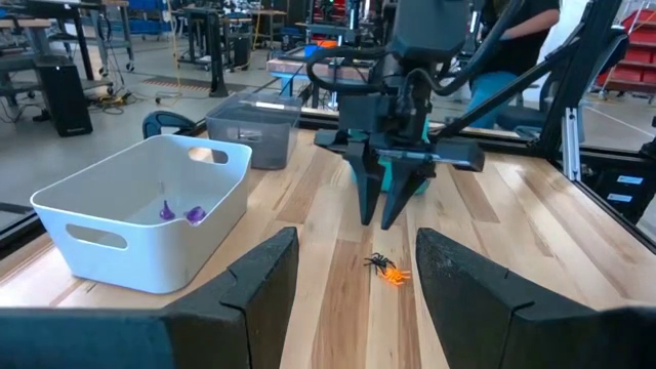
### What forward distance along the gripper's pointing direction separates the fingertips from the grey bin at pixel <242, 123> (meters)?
around 0.422 m

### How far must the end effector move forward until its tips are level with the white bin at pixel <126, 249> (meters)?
around 0.147 m

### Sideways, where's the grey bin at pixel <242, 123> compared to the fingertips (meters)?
left by 0.148 m

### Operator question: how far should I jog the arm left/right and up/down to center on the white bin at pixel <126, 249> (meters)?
left by 0.183 m / down by 0.089 m

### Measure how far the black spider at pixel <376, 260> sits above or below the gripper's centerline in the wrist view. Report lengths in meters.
down by 0.149 m

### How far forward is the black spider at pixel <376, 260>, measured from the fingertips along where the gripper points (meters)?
around 0.225 m

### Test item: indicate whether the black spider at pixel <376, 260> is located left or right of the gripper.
right

